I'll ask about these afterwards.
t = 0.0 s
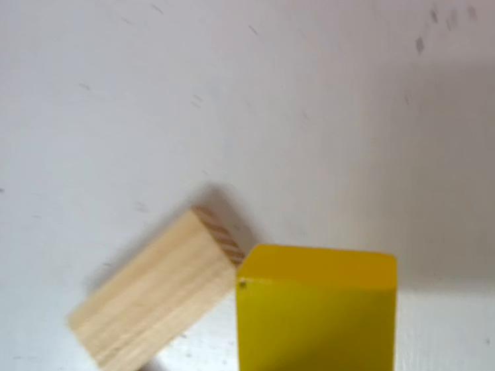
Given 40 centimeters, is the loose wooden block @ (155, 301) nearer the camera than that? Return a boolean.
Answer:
True
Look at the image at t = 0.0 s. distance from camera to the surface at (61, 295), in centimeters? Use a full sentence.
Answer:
Along the camera's viewing axis, the surface at (61, 295) is 18.1 centimeters out.
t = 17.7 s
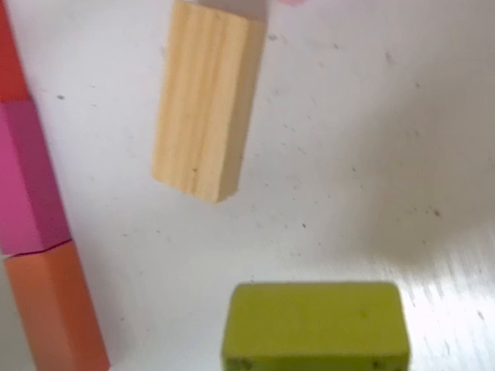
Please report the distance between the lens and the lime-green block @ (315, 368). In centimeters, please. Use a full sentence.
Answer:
From the viewpoint of this photo, the lime-green block @ (315, 368) is 7.1 centimeters away.
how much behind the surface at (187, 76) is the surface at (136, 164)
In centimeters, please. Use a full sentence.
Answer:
Relative to the surface at (187, 76), the surface at (136, 164) is further back by 3.4 centimeters.
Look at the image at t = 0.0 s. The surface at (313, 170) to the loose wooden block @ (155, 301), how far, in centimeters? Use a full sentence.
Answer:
The surface at (313, 170) and the loose wooden block @ (155, 301) are 6.9 centimeters apart.
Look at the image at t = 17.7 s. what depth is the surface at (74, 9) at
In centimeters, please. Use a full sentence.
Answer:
From where the picture was taken, the surface at (74, 9) is about 18.6 centimeters away.
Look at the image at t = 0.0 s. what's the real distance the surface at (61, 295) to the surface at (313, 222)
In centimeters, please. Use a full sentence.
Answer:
The 3D distance between the surface at (61, 295) and the surface at (313, 222) comes to 9.9 centimeters.
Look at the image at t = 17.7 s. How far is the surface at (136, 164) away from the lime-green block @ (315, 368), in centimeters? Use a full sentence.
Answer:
The distance separating the surface at (136, 164) and the lime-green block @ (315, 368) is roughly 13.0 centimeters.
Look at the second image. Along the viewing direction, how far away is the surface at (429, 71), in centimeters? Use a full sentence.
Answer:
The surface at (429, 71) has a depth from the camera of 12.8 centimeters.
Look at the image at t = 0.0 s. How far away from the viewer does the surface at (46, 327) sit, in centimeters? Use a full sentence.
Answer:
The depth of the surface at (46, 327) is 18.3 centimeters.
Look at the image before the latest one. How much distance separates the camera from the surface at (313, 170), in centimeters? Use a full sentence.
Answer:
The camera depth at the surface at (313, 170) is 15.8 centimeters.
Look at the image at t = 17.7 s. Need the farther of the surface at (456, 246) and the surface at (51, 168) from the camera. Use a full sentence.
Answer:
Between the surface at (456, 246) and the surface at (51, 168), the one lying at greater depth is the surface at (51, 168).
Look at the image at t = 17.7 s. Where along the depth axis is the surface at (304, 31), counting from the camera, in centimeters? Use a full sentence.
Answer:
The photo places the surface at (304, 31) at a depth of 14.3 centimeters.
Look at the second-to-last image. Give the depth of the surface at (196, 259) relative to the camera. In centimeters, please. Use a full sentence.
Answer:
Measured from the camera, the surface at (196, 259) is 15.6 centimeters away.
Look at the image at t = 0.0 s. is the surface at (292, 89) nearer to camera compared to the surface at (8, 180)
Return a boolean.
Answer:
True
